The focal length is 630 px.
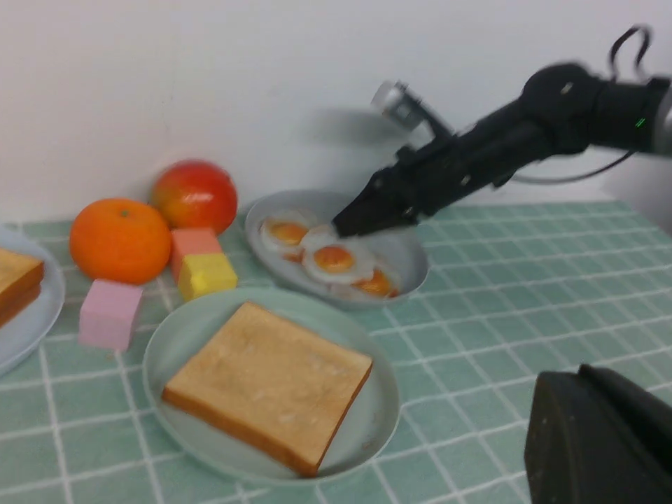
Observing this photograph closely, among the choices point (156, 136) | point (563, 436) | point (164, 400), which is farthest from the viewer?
point (156, 136)

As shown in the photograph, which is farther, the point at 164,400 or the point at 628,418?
the point at 164,400

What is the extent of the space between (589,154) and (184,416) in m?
0.701

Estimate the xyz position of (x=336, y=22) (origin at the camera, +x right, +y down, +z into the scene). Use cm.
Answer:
(0.0, -21.0, 58.2)

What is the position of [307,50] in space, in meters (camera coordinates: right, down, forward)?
(-0.026, -0.185, 0.585)

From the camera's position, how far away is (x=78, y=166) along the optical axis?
552 millimetres

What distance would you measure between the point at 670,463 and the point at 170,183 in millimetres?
511

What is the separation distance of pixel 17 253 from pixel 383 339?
1.029 feet

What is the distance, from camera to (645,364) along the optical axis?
653mm

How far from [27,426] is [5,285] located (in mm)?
98

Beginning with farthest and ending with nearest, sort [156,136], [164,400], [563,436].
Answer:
[156,136] > [164,400] > [563,436]

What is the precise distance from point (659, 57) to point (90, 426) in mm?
765

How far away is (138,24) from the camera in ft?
1.654

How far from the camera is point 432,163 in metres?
0.539

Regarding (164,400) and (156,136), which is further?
(156,136)

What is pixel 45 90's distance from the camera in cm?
50.2

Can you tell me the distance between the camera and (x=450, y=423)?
1.672 ft

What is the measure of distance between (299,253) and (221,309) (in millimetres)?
117

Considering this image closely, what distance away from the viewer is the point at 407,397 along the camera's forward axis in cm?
52.2

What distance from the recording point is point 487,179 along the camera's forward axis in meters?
0.534

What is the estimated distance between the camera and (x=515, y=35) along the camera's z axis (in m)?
0.678

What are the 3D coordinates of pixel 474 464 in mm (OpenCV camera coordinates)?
(105, 161, 479)
